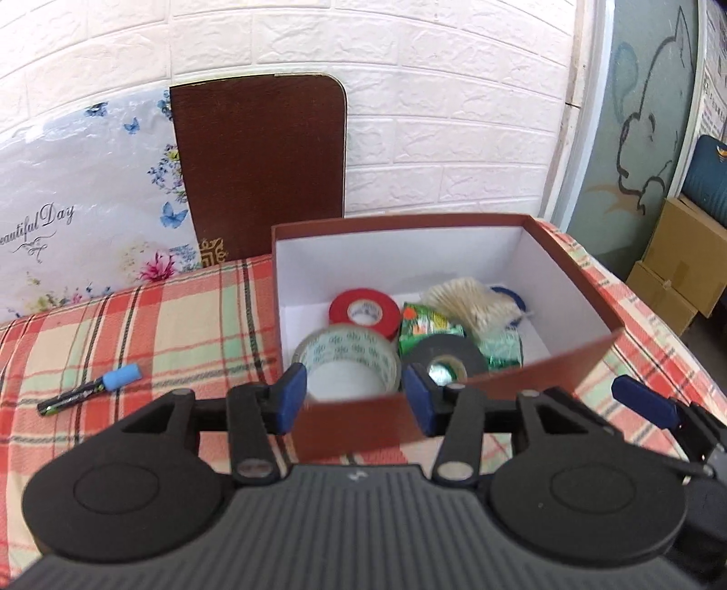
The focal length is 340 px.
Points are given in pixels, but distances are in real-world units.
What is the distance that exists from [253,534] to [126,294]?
422 mm

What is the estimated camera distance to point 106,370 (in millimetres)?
274

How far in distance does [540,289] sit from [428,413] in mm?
297

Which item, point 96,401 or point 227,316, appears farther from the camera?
point 227,316

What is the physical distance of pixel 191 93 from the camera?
0.29m

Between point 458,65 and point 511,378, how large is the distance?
43.7 centimetres

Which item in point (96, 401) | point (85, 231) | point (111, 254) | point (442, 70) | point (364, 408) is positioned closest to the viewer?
point (364, 408)

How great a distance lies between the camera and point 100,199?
30.7 centimetres

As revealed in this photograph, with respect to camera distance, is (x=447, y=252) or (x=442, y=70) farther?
(x=442, y=70)

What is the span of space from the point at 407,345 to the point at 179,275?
306 millimetres

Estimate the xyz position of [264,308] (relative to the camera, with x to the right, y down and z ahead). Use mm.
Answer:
(-95, 17, 357)

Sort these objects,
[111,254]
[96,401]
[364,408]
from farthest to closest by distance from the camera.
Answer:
[111,254] → [96,401] → [364,408]

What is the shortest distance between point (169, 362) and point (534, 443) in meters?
0.32

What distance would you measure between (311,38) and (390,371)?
1.229ft

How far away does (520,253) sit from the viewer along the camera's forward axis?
35.7 cm

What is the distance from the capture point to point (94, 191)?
0.978ft

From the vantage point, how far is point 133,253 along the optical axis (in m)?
0.36

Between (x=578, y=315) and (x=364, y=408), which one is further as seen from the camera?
(x=578, y=315)

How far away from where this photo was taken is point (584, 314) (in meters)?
0.27

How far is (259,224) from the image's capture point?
0.42 m

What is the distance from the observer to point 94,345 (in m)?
0.30

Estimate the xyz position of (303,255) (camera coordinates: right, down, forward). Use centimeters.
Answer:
(-4.7, -3.5, 31.3)

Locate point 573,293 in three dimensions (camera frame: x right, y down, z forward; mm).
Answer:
(213, 1, 279)
